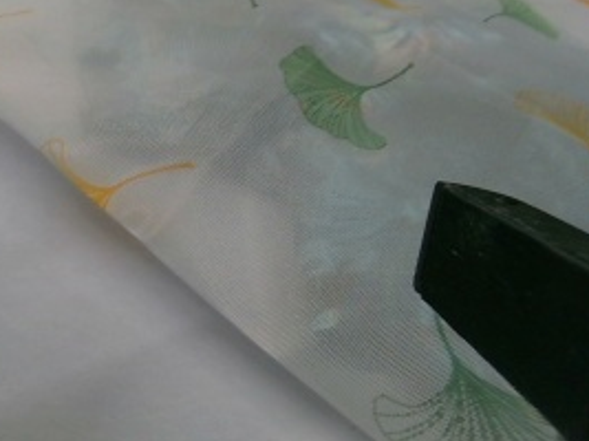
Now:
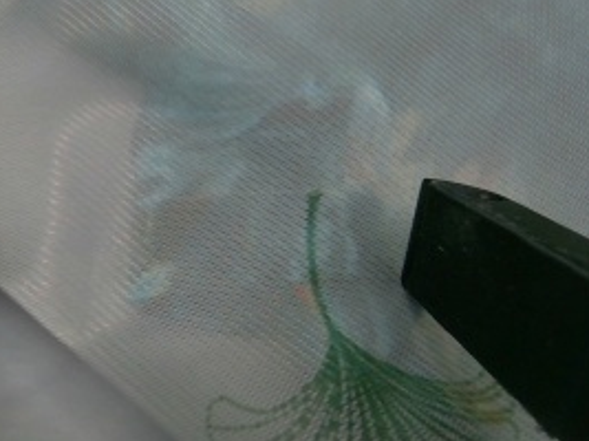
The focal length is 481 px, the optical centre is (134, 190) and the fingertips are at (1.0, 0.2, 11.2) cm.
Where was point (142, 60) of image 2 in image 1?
[299, 191]
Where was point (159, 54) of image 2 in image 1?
[309, 188]
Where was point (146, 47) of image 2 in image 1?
[300, 184]
